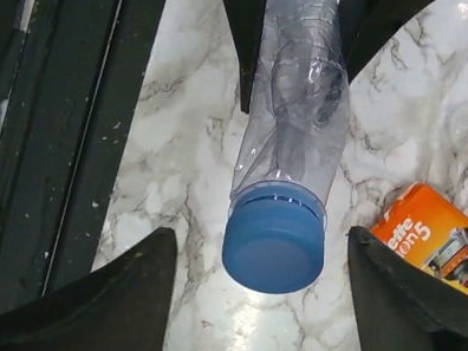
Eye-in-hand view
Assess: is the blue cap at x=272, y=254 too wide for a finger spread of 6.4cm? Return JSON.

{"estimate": false}

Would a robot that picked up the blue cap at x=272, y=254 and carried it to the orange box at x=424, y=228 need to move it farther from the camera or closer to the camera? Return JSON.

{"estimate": "farther"}

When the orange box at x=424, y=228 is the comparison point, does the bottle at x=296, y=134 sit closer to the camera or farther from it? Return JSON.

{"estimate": "closer"}

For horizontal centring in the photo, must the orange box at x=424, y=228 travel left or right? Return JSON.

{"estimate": "left"}

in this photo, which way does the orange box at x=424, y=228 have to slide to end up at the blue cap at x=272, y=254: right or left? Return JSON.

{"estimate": "left"}

